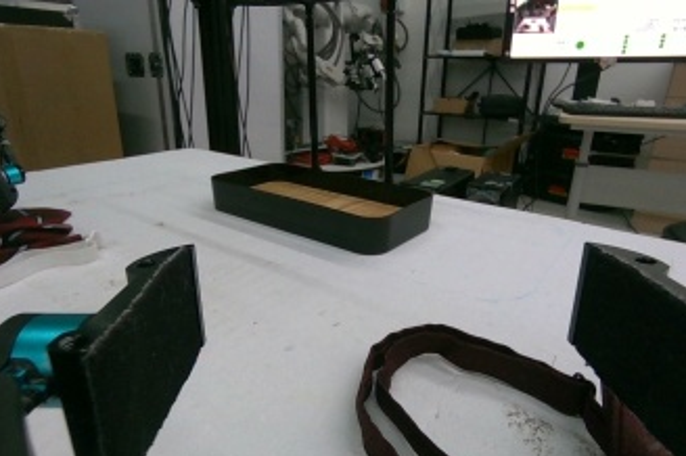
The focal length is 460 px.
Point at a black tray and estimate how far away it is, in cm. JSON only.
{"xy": [314, 224], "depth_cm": 36.3}
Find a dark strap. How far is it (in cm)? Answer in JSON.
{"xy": [479, 367], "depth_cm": 20.9}
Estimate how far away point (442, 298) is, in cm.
27.9
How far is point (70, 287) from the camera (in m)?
0.286
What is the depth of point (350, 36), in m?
2.914
